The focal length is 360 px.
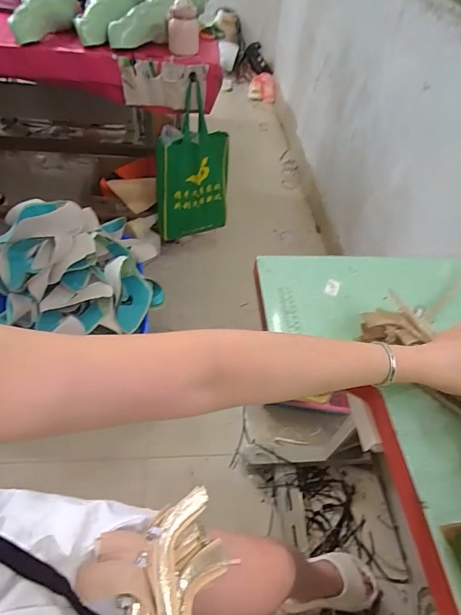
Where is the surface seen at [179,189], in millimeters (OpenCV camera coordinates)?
(-200, -459, 1397)

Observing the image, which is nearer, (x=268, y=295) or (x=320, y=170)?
(x=268, y=295)

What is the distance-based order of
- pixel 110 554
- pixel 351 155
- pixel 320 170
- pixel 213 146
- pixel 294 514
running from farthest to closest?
pixel 320 170
pixel 351 155
pixel 213 146
pixel 294 514
pixel 110 554

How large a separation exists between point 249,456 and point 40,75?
138.1 centimetres

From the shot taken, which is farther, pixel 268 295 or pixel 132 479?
pixel 132 479

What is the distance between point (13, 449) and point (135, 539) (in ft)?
2.589

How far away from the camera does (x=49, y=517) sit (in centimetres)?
46.0

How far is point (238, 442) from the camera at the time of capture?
111.7 cm

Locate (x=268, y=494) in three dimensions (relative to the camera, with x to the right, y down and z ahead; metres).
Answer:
(0.109, 0.542, 1.047)

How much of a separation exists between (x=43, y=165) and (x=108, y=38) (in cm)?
112.9

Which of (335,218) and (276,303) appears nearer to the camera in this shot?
(276,303)

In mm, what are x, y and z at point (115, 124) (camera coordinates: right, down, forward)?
(-679, -1076, 2106)

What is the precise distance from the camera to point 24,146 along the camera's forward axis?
1.898 m

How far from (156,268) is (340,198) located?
913mm

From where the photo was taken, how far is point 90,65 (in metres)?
1.134

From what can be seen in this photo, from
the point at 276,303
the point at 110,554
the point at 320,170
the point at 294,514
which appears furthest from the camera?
the point at 320,170

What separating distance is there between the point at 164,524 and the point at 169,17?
1.338 meters

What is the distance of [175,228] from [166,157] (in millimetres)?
278

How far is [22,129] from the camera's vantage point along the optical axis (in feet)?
7.204

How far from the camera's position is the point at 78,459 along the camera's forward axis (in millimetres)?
1072

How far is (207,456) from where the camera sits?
1.106 meters

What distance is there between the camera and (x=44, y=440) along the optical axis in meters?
1.053

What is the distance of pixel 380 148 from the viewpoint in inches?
54.36
